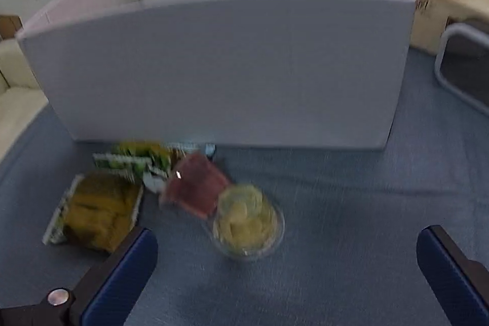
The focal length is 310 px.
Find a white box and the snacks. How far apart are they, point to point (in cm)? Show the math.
White box: at (214, 73), depth: about 18.6 cm
Snacks: at (189, 190), depth: about 18.0 cm
Difference in the image plane: about 7.2 cm
Depth difference = 18.6 - 18.0 = 0.6 cm
Total distance = sqrt(difference in the image plane^2 + depth difference^2) = sqrt(7.2^2 + 0.6^2) = 7.2 cm
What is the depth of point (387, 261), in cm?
16.9
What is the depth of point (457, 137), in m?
0.230
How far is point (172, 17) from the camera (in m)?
0.158
